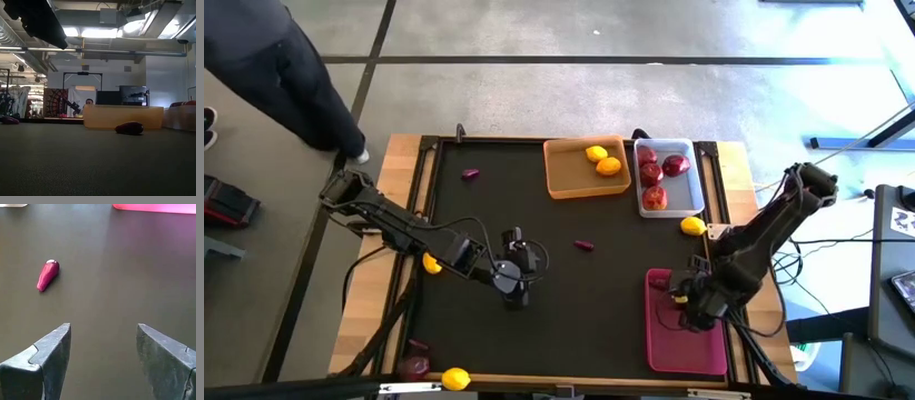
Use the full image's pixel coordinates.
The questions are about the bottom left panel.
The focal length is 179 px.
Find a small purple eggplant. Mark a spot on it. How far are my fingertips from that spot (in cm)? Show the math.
Where the fingertips would meet: pixel (100, 333), depth ≈ 11.0 cm
Small purple eggplant: pixel (47, 274), depth ≈ 29.3 cm
Ahead = object depth - fingertip depth = 29.3 - 11.0 = 18.3 cm
Right of the fingertips ≈ -7.0 cm
Down from the fingertips ≈ -6.5 cm
Total distance = √(ahead² + right² + down²) = √(18.3² + (-7.0)² + (-6.5)²) = 20.6 cm
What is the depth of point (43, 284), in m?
0.291
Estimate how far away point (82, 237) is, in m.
0.345
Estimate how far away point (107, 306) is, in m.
0.281
